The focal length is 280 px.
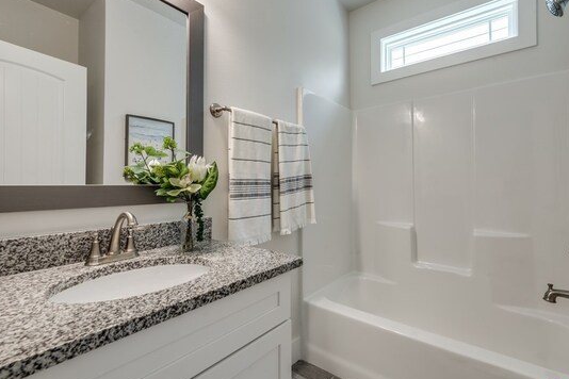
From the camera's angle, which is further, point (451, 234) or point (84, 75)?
point (451, 234)

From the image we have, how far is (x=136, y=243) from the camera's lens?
1007 mm

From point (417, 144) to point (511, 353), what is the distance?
138 cm

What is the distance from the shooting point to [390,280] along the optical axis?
2059 millimetres

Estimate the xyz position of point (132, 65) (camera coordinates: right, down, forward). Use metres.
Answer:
(-0.56, -0.46, 1.05)

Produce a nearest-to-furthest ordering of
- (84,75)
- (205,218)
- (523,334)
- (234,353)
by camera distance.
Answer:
(234,353)
(84,75)
(205,218)
(523,334)

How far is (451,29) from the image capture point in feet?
6.35

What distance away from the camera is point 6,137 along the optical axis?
81 cm

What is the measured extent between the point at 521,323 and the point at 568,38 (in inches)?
65.1

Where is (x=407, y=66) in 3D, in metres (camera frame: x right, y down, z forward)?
(0.93, -0.92, 2.04)

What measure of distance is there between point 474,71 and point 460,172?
2.25ft

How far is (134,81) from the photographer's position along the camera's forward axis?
3.47 feet

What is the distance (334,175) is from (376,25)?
1.29m

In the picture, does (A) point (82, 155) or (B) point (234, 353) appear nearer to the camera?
(B) point (234, 353)

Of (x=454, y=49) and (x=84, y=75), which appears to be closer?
(x=84, y=75)

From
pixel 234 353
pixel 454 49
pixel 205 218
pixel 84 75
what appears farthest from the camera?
pixel 454 49

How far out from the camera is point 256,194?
136 cm

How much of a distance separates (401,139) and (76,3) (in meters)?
1.92

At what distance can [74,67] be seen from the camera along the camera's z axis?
36.1 inches

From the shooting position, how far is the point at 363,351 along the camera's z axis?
1.48m

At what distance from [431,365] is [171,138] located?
152 centimetres

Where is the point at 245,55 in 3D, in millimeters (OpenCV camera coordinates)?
(-198, -694, 1452)

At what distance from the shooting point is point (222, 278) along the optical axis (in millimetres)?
753
